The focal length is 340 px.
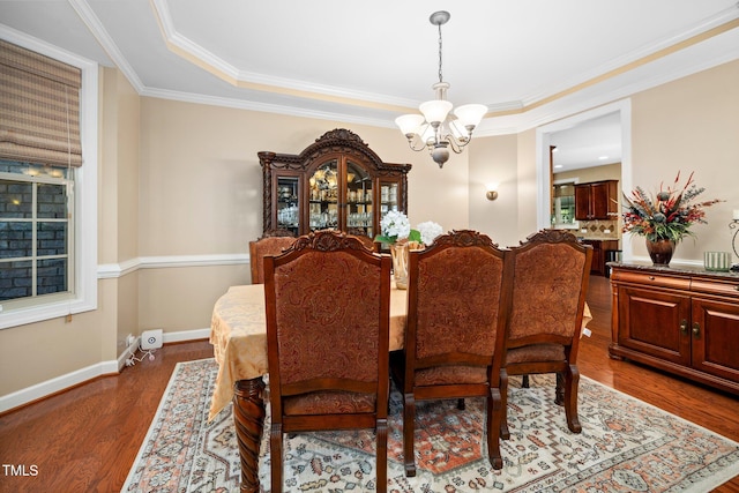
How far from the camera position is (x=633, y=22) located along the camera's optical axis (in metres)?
2.54

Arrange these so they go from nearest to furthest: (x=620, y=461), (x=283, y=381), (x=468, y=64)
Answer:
(x=283, y=381) < (x=620, y=461) < (x=468, y=64)

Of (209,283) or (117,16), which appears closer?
(117,16)

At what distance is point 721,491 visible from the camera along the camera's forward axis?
4.69 ft

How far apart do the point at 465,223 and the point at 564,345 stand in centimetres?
305

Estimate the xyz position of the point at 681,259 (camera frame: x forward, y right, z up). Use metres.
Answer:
(2.91, 2.71, -0.11)

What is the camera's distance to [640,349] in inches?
108

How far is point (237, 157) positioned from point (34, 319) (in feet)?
7.05

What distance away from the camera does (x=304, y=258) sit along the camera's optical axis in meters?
1.21

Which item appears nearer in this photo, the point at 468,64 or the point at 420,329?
the point at 420,329

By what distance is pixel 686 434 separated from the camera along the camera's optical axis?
1.82 m

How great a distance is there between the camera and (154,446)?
175cm

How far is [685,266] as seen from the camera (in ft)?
8.97

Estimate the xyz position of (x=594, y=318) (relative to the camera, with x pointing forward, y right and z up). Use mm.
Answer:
(4340, 2903, -925)

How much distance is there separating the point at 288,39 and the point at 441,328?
263 centimetres

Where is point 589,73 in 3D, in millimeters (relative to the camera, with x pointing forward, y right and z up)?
(3311, 2169, 1708)

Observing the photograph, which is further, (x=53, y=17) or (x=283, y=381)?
(x=53, y=17)

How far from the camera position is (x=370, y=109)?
3.91 metres

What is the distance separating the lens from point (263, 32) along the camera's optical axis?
105 inches

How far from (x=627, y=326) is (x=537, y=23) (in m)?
2.56

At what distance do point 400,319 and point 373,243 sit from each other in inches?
79.3

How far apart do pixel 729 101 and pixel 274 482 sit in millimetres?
4008

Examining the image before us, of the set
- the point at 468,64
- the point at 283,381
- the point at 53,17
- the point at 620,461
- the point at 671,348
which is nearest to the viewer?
the point at 283,381
